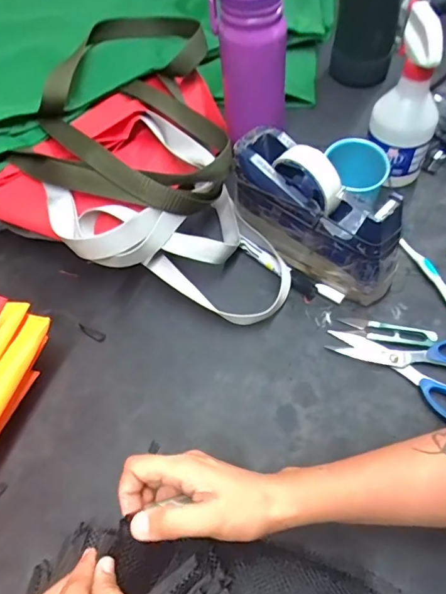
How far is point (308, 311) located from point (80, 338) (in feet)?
0.832

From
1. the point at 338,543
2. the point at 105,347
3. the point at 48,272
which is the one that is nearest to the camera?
the point at 338,543

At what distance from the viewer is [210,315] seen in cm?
48.9

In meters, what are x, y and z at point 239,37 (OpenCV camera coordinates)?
(0.018, -0.282, 0.496)

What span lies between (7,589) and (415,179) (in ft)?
2.064

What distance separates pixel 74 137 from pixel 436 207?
0.446 metres

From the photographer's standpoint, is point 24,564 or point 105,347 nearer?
point 24,564

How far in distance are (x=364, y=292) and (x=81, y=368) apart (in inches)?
12.30

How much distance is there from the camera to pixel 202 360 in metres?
0.467

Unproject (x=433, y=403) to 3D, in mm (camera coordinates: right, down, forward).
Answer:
(204, 103, 409)

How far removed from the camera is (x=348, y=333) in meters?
0.465

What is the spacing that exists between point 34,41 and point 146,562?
24.36 inches

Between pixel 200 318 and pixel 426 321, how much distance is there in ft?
0.812

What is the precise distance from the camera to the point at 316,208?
17.69 inches

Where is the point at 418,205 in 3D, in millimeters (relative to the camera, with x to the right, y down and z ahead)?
(251, -117, 558)

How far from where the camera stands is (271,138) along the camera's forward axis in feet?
1.616

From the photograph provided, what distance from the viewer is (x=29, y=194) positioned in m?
0.517

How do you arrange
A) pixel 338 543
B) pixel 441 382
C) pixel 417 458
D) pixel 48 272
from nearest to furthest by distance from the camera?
1. pixel 417 458
2. pixel 338 543
3. pixel 441 382
4. pixel 48 272

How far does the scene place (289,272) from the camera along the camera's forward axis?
1.647 ft

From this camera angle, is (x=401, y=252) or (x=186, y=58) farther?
(x=186, y=58)

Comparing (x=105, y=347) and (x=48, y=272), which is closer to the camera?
(x=105, y=347)

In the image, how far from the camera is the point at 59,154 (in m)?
0.541

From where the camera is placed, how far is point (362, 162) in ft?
1.699
